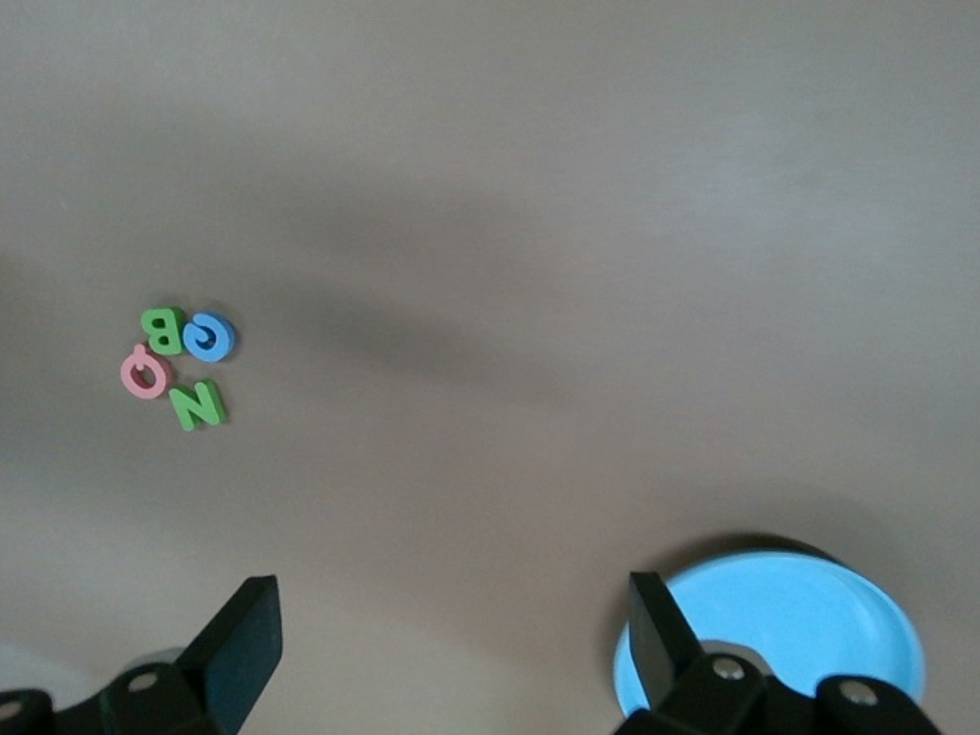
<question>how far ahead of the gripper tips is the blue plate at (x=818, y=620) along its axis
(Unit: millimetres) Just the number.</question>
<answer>225</answer>
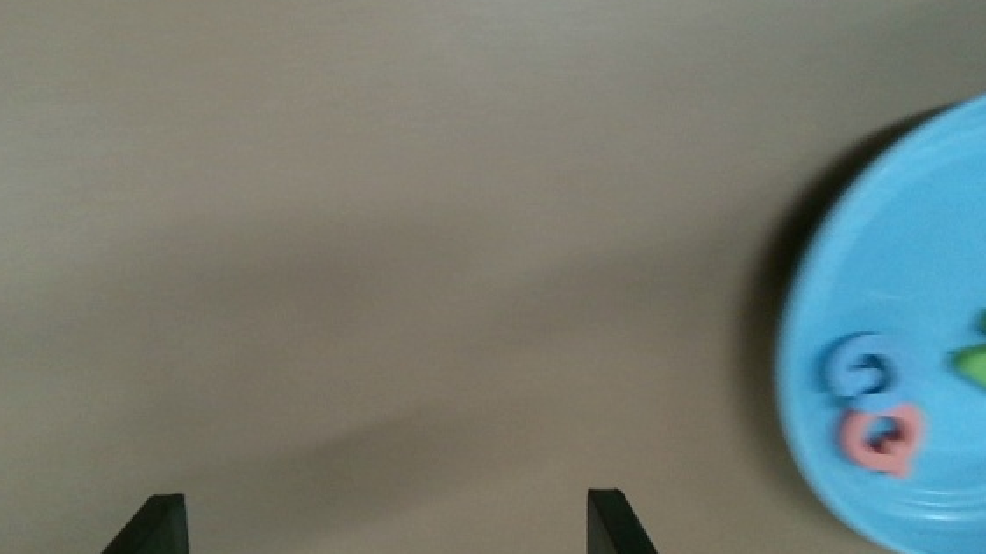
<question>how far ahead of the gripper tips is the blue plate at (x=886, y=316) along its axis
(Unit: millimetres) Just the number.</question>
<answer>114</answer>
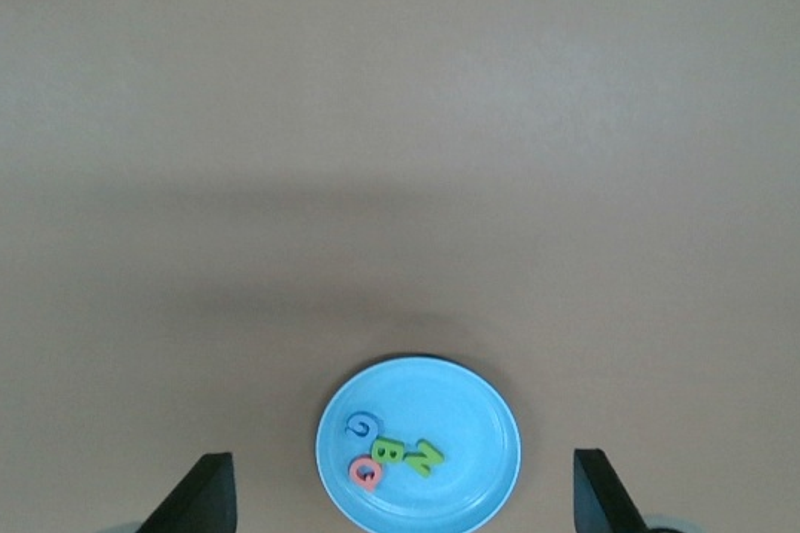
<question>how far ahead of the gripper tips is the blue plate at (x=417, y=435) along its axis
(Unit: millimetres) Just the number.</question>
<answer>390</answer>
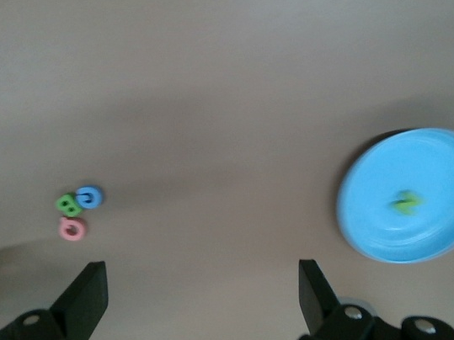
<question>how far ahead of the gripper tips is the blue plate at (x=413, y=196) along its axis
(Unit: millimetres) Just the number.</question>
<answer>284</answer>
